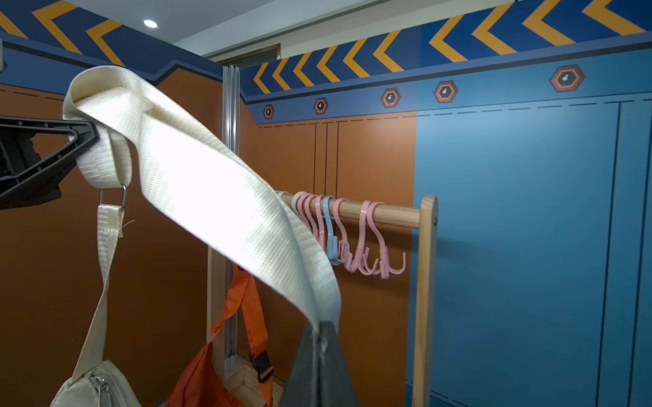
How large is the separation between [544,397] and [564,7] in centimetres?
67.0

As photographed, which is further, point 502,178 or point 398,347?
point 398,347

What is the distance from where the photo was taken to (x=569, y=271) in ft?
1.658

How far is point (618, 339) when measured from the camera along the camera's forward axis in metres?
0.484

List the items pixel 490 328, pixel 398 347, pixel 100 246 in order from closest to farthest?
pixel 100 246, pixel 490 328, pixel 398 347

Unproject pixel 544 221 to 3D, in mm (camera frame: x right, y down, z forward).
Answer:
(406, 28, 515)

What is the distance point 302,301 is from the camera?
9.0cm

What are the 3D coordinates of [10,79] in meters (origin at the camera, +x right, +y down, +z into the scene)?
(-0.601, -0.219, 0.476)

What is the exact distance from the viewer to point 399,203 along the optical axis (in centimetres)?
64.6

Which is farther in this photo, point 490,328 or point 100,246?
point 490,328

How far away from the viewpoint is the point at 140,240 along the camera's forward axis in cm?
71.0

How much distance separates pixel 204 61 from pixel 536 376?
43.44 inches

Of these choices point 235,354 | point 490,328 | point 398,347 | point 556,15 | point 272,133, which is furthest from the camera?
point 235,354

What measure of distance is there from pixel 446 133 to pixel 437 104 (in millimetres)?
65

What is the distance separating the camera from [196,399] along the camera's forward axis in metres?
0.590

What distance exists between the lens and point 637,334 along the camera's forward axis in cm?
47.2

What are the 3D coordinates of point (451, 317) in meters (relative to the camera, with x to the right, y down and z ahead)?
(0.273, 0.231, 0.614)

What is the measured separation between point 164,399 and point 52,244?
53.7cm

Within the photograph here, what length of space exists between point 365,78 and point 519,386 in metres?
0.694

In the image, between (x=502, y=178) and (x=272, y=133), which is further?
(x=272, y=133)

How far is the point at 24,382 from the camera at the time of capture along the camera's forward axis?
21.84 inches

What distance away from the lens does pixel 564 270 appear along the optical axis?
509 millimetres

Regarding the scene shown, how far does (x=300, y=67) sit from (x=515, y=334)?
78.0cm
